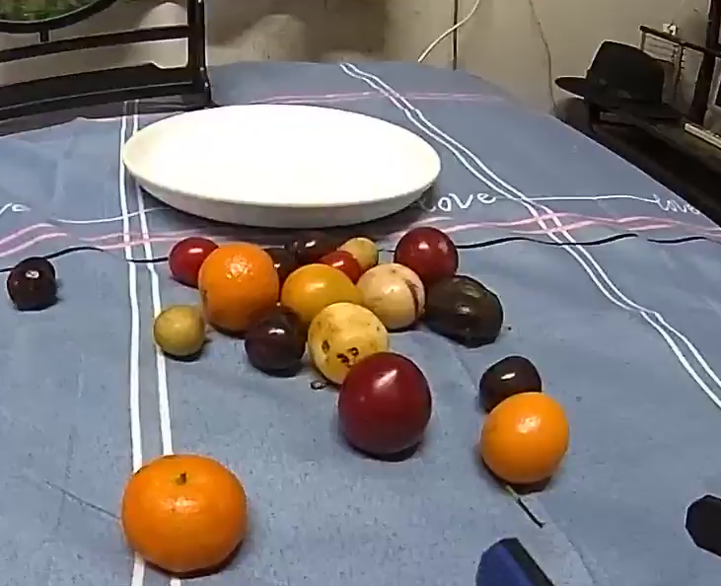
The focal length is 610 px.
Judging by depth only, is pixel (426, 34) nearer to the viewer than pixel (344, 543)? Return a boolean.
False

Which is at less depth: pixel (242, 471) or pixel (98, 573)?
pixel (98, 573)

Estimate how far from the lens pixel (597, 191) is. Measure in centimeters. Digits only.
54.4

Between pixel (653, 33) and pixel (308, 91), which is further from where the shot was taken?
pixel (653, 33)

